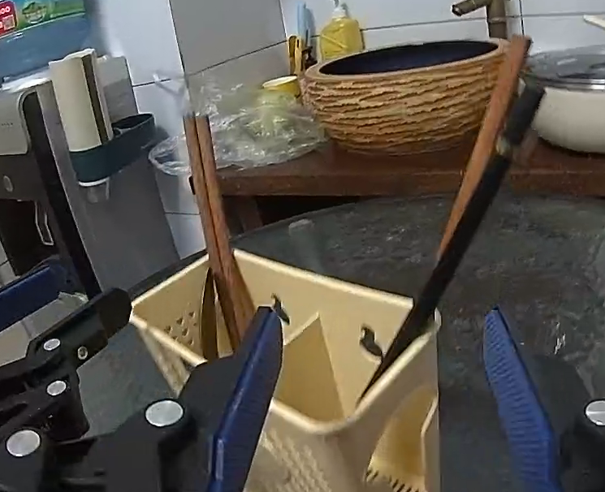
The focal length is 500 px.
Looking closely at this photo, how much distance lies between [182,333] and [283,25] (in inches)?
43.84

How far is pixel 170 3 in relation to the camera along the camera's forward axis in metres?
0.857

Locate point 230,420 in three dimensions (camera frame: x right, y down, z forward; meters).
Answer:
(-0.014, 0.032, 0.087)

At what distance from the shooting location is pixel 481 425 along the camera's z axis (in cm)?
31.4

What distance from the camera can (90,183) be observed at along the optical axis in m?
0.867

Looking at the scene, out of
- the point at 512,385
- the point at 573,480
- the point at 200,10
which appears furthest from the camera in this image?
the point at 200,10

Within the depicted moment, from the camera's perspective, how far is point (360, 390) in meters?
0.249

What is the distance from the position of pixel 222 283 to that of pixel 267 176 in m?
0.613

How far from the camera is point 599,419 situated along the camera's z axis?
74 mm

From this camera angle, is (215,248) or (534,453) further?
(215,248)

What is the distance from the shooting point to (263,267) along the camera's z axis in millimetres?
262

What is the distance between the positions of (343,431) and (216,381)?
7.1cm

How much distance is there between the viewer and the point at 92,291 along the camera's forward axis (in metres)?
0.966

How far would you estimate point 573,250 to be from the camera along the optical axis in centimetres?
46.1

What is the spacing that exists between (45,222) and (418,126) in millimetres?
754

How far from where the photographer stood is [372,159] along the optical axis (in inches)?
32.31

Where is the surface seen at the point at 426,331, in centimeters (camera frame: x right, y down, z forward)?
(4.5, 3.3, 18.1)

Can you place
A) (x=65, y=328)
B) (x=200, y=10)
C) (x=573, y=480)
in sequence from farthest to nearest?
(x=200, y=10) → (x=65, y=328) → (x=573, y=480)

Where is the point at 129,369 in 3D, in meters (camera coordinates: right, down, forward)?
(-0.172, 0.123, 0.463)

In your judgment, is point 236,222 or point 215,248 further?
point 236,222

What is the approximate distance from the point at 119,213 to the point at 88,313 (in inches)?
34.46

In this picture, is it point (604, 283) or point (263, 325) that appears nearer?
point (263, 325)

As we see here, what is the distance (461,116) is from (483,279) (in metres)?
0.374
